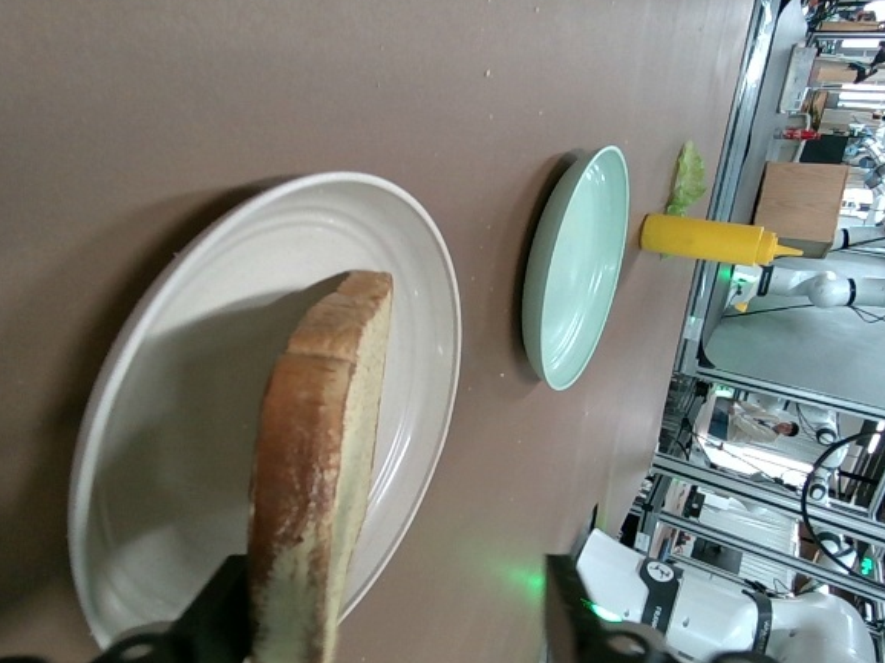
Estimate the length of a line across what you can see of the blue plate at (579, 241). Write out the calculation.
True size ≈ 19.1 cm
Edges: (545, 380), (603, 148)
Size in pixels = sqrt((603 - 545)^2 + (380 - 148)^2) = 239 px
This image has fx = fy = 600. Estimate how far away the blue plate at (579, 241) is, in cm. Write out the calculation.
Distance = focal length * true size / size in pixels = 600 * 19.1 / 239 = 47.9 cm
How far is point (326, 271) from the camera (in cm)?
24.2
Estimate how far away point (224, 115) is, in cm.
19.3
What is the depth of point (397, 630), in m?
0.402
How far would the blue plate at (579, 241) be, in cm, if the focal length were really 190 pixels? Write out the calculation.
Distance = focal length * true size / size in pixels = 190 * 19.1 / 239 = 15.2 cm
